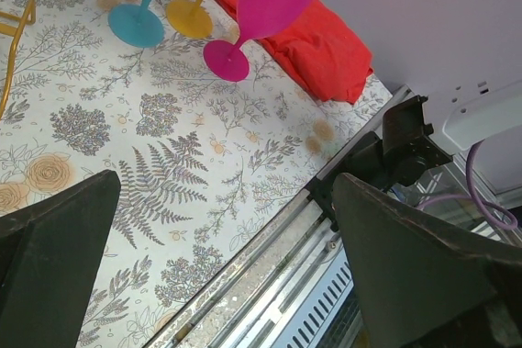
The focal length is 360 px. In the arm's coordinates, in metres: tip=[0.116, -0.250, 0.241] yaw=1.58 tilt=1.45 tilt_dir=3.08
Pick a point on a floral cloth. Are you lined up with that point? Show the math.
Floral cloth: pixel (208, 154)
Where the gripper would land if it went straight down: (107, 276)
Gap right in the image ≈ 0.095 m
Gap up in the image ≈ 0.150 m
Image right, in the arm's axes = (cos(yaw), sin(yaw)) = (cos(1.58), sin(1.58)) = (-0.009, 1.000)
Image up, in the arm's axes = (-sin(yaw), cos(yaw)) = (-1.000, -0.009)
Move = gap right × image right + gap up × image up = 0.095 × (-0.009, 1.000) + 0.150 × (-1.000, -0.009) = (-0.151, 0.094) m
New position = tip + move = (0.116, -0.250) + (-0.151, 0.094) = (-0.035, -0.156) m
Length of the move = √((-0.151)² + 0.094²) = 0.178 m
Lined up (within 0.02 m)? 0.178 ≥ 0.02, so no
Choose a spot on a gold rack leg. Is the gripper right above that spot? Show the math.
Gold rack leg: pixel (23, 22)
Where the gripper would land if it went straight down: (107, 276)
Gap right in the image ≈ -0.132 m
Gap up in the image ≈ 0.223 m
Image right, in the arm's axes = (cos(yaw), sin(yaw)) = (cos(1.58), sin(1.58)) = (-0.009, 1.000)
Image up, in the arm's axes = (-sin(yaw), cos(yaw)) = (-1.000, -0.009)
Move = gap right × image right + gap up × image up = -0.132 × (-0.009, 1.000) + 0.223 × (-1.000, -0.009) = (-0.222, -0.134) m
New position = tip + move = (0.116, -0.250) + (-0.222, -0.134) = (-0.106, -0.384) m
Length of the move = √((-0.222)² + (-0.134)²) = 0.259 m
Lined up (within 0.02 m)? 0.259 ≥ 0.02, so no
